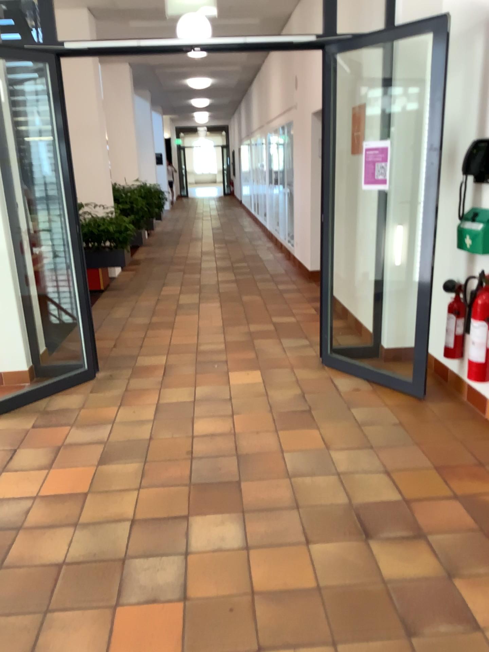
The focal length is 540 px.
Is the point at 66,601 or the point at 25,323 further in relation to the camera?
the point at 25,323

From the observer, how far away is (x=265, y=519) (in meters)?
2.46

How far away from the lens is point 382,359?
4305mm

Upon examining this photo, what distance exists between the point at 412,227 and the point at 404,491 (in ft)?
6.72

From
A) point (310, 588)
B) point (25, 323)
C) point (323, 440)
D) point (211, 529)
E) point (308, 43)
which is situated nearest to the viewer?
point (310, 588)

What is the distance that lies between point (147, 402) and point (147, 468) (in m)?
0.87

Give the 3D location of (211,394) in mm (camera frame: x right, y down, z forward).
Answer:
(-229, 543, 3824)

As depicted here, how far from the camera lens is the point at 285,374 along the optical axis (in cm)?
416

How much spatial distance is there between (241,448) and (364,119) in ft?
9.05

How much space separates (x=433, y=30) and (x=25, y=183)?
9.89 feet

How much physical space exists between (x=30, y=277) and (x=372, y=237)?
8.88ft

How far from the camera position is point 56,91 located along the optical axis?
3531 mm

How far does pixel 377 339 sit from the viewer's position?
14.4 feet

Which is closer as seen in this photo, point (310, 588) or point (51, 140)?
point (310, 588)

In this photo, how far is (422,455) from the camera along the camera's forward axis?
2941 mm

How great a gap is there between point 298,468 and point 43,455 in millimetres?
1456

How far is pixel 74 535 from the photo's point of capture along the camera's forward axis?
2.39 metres

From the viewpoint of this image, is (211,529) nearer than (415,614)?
No

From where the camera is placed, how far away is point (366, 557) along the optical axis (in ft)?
7.20

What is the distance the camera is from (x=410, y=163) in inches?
152

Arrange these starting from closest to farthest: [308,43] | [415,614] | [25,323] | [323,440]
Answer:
[415,614], [323,440], [308,43], [25,323]

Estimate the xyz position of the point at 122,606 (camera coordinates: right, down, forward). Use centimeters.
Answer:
(-45, 107, 199)

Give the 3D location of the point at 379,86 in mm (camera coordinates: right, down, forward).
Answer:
(1020, -1741, 4012)
